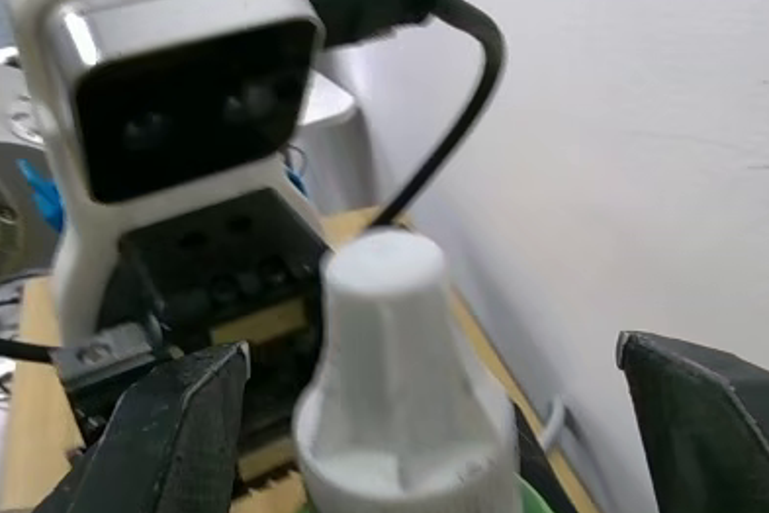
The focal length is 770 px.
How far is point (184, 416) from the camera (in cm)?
7.8
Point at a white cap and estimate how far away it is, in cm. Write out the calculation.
Position in the image: (404, 425)
Edge pixels: (295, 435), (510, 404)
Size in the image = sqrt((510 - 295)^2 + (435 - 404)^2) = 217 px
Real size ≈ 2.8 cm
Depth = focal length * real size / size in the image = 770 * 2.8 / 217 = 9.9 cm
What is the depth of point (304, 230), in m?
0.156
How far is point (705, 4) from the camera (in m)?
0.269
